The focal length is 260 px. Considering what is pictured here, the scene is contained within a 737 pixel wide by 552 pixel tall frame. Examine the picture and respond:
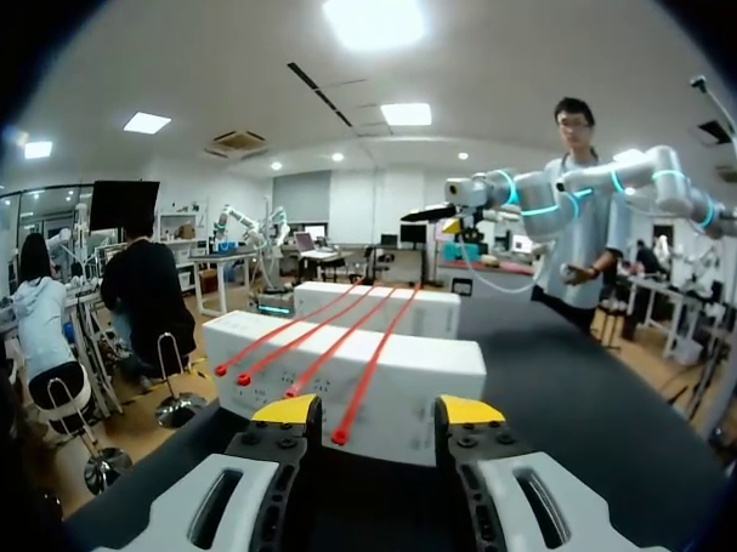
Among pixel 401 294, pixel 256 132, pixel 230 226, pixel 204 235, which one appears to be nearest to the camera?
pixel 401 294

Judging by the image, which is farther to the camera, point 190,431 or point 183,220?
point 183,220

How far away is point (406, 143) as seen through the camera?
370.6 cm

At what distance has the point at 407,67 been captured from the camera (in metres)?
1.823

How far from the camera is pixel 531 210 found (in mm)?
515

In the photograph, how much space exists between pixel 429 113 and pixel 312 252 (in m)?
2.272

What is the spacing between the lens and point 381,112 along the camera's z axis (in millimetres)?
2876

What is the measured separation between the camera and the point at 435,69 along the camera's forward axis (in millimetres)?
1806

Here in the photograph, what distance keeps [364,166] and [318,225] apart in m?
1.562

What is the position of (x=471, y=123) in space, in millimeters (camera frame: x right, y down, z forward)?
(1391, -2144, 2902)

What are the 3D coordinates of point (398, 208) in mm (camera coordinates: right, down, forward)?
(585, -1336, 4902)

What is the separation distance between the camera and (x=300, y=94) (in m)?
2.315

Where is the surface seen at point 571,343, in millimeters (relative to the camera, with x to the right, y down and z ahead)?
(459, 150, 436)

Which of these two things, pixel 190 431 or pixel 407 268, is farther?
pixel 407 268

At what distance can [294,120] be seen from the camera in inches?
118.81

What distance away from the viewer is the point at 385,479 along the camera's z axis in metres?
0.173

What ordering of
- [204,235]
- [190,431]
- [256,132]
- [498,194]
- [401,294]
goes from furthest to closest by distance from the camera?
[204,235] → [256,132] → [498,194] → [401,294] → [190,431]

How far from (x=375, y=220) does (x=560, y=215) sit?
4.656m

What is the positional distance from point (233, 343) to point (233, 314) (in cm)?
6.0

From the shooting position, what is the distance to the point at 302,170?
5132 mm

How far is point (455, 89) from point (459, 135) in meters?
1.329

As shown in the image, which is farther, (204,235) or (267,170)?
(267,170)

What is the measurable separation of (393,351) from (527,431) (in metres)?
0.198
